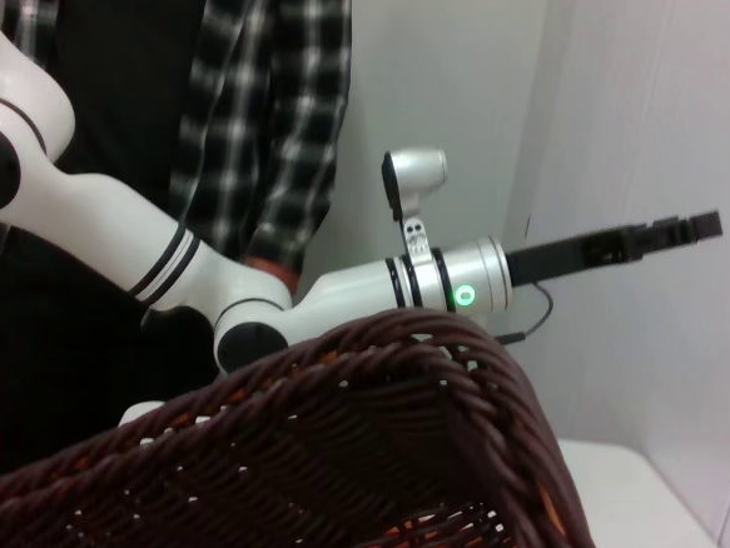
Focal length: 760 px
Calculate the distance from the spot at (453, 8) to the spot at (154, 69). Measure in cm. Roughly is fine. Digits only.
54

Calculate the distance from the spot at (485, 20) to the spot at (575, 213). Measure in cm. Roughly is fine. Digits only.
33

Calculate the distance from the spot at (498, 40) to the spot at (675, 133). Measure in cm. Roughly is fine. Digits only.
41

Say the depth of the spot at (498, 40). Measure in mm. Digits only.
1163

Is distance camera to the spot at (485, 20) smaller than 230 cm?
yes

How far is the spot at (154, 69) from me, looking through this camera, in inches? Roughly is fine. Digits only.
30

